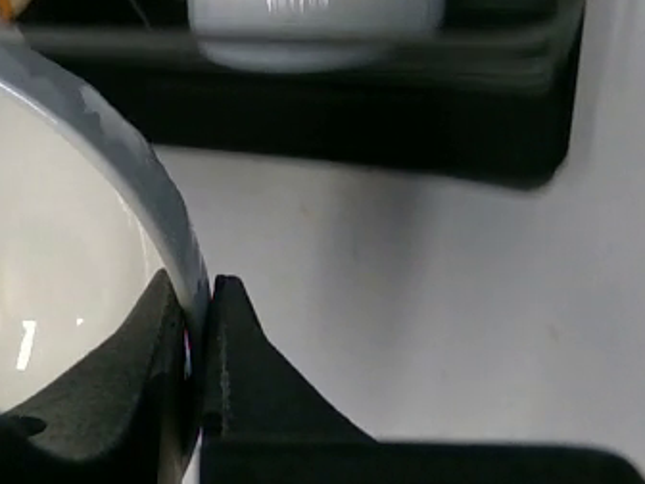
**Question:** How much distance separates the camera from the surface at (440, 385)?
**Answer:** Approx. 38.8 centimetres

**Question:** please estimate depth for the surface at (515, 237)
**Answer:** Approx. 39.1 centimetres

**Question:** What's the range from the camera to the surface at (333, 427)?
**Answer:** Approx. 8.2 centimetres

**Question:** Please determine whether the surface at (158, 72) is closer to the camera than the surface at (123, 417). (Y/N)
**Answer:** N

**Question:** How far back from the lens is the surface at (559, 367)?
**Answer:** Approx. 37.4 centimetres

**Question:** Estimate the camera's range to the surface at (423, 108).
**Answer:** Approx. 37.8 centimetres

